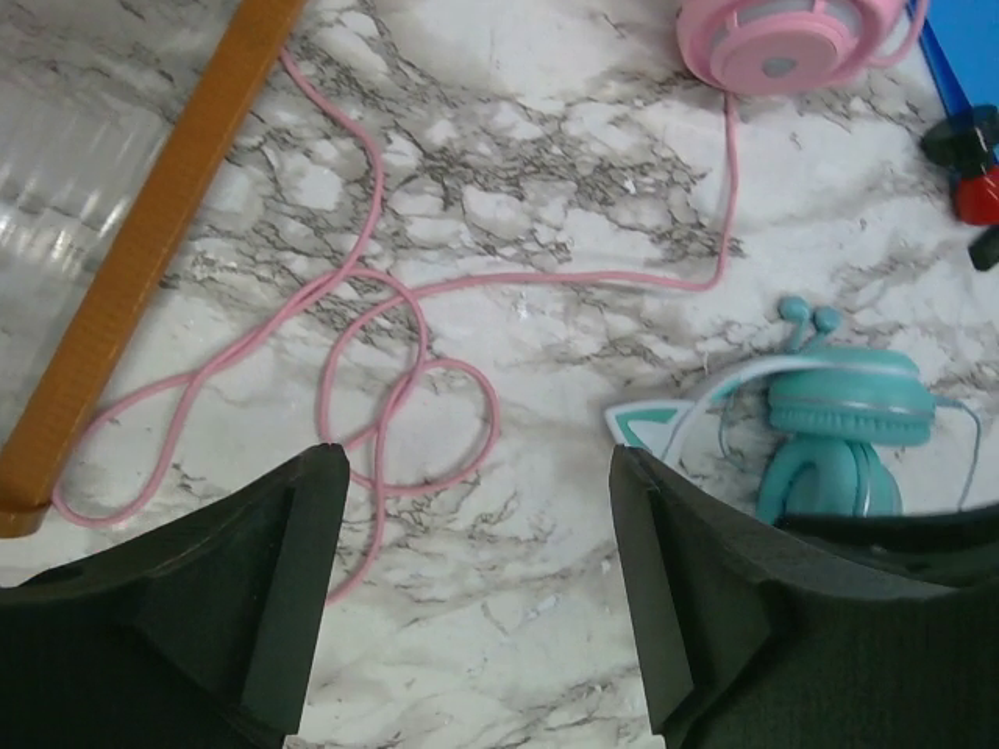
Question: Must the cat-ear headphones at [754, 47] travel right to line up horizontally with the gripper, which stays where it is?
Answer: no

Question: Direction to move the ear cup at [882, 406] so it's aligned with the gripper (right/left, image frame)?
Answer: left

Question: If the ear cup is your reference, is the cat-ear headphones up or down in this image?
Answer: up

